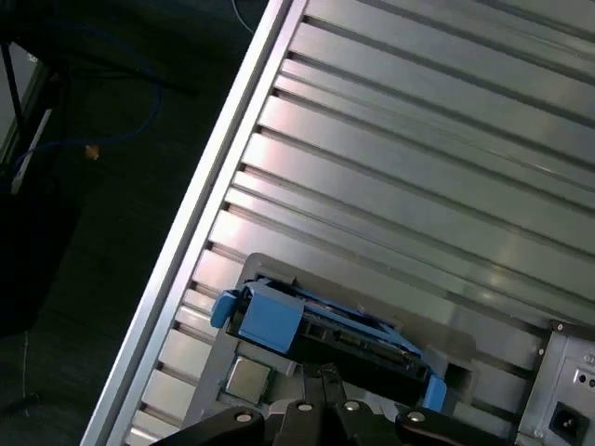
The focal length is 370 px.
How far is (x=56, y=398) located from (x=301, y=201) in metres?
1.18

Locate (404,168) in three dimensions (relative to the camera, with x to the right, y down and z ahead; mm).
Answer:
(99, -54, 339)

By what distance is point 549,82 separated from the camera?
338 millimetres

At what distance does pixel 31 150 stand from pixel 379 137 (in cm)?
98.8

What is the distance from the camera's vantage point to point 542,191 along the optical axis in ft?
1.09

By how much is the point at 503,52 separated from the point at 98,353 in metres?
1.23

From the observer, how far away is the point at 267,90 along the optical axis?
0.35 meters

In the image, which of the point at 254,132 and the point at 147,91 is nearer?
the point at 254,132

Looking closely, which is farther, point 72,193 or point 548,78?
point 72,193

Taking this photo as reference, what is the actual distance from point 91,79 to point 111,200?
40.8 centimetres

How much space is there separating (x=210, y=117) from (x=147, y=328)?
3.057ft

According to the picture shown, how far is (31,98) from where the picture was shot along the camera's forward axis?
105.6 cm

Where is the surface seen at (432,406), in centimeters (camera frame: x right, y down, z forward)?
(6.2, 8.2, 16.7)

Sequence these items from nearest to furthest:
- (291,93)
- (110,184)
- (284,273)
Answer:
(284,273) → (291,93) → (110,184)

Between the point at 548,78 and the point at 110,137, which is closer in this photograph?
the point at 548,78

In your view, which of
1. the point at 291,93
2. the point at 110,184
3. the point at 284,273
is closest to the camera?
the point at 284,273

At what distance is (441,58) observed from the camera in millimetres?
344

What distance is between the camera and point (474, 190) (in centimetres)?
33.5

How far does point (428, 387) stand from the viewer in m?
0.17

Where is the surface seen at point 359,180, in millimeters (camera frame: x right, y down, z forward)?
(57, -43, 340)

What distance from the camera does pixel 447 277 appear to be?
331 mm

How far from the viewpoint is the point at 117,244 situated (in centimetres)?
113.5

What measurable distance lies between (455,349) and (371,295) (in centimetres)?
8.6
